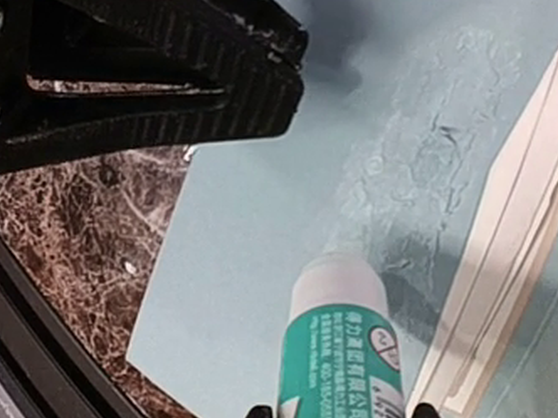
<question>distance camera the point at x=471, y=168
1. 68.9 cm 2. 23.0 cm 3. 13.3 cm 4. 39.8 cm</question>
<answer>3.</answer>
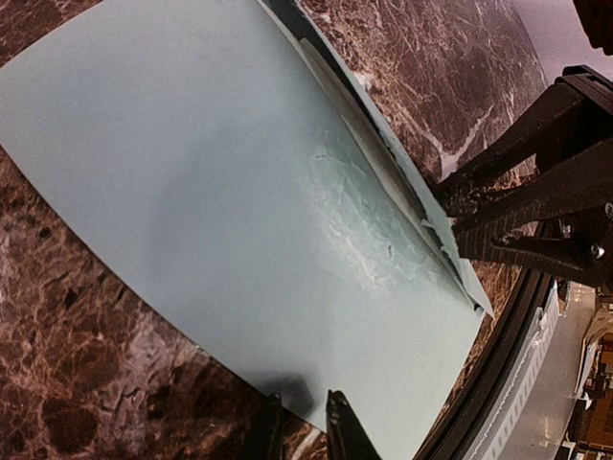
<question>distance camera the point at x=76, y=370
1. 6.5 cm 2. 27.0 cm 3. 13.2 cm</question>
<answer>1.</answer>
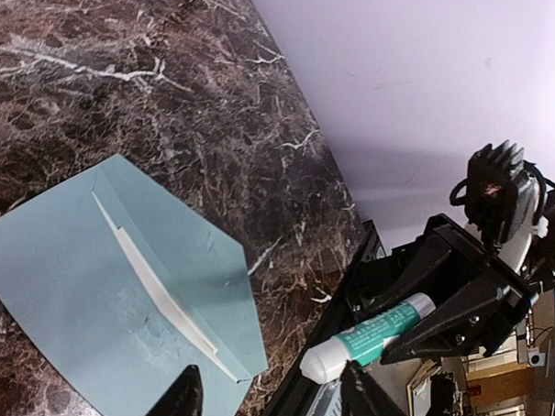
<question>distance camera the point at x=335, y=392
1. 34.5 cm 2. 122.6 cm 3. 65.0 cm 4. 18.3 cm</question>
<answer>1.</answer>
